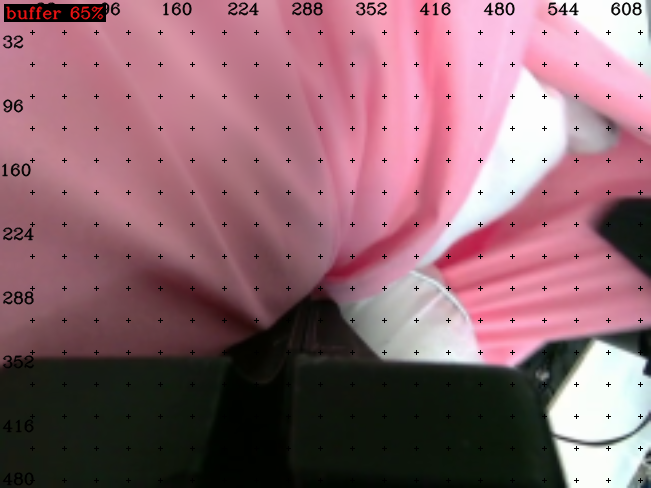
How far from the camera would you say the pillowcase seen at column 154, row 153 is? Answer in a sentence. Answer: The camera sees the pillowcase seen at column 154, row 153 at a depth of 10.4 cm.
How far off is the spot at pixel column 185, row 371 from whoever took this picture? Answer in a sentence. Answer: The spot at pixel column 185, row 371 appears at a camera distance of 3.4 cm.
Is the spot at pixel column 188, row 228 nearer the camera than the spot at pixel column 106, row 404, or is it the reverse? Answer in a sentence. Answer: Of the two, the spot at pixel column 188, row 228 and the spot at pixel column 106, row 404, the one nearest the camera is the spot at pixel column 106, row 404.
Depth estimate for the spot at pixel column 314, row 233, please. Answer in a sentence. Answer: The estimated depth of the spot at pixel column 314, row 233 from the camera is 11.7 cm.
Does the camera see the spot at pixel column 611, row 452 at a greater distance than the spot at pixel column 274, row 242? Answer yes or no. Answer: yes
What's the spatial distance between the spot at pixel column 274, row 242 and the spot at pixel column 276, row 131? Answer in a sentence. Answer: Between the spot at pixel column 274, row 242 and the spot at pixel column 276, row 131, the distance is 3.2 cm.
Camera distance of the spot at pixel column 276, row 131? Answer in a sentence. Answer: The spot at pixel column 276, row 131 lies at roughly 11.5 cm from the camera.
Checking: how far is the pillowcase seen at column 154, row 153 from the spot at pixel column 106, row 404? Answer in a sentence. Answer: The distance of the pillowcase seen at column 154, row 153 from the spot at pixel column 106, row 404 is about 8.6 cm.
